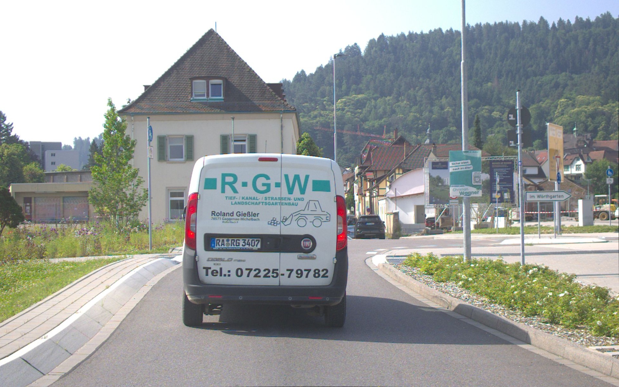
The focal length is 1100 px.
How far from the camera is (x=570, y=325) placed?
11.5m

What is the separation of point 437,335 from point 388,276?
7.11 meters

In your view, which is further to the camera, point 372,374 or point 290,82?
point 290,82

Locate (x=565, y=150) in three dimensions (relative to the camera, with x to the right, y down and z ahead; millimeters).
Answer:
(13294, -1989, 56793)

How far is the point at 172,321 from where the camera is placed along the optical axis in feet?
38.7

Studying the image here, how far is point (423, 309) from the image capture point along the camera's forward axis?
13.8m

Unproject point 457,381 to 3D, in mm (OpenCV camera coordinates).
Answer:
(1182, 1499, 8710)

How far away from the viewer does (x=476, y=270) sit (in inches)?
697

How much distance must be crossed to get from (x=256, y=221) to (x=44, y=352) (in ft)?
9.03

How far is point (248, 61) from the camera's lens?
76208 millimetres

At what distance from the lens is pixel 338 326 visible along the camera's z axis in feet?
37.6

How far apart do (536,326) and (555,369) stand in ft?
7.52

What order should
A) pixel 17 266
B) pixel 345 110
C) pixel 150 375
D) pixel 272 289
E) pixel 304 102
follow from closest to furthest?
pixel 150 375, pixel 272 289, pixel 17 266, pixel 345 110, pixel 304 102

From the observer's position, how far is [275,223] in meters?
11.0

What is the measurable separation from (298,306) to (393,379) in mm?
2476

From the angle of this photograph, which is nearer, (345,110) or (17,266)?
(17,266)

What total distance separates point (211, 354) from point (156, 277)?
8.14 meters

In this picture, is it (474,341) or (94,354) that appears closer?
(94,354)

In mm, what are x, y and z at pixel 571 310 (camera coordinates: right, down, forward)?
(2861, 1295, 11956)

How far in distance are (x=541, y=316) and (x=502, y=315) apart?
45 centimetres

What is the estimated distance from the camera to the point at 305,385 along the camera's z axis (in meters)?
8.36

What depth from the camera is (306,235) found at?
1102 cm

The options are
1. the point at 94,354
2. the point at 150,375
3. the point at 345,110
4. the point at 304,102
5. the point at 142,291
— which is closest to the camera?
the point at 150,375
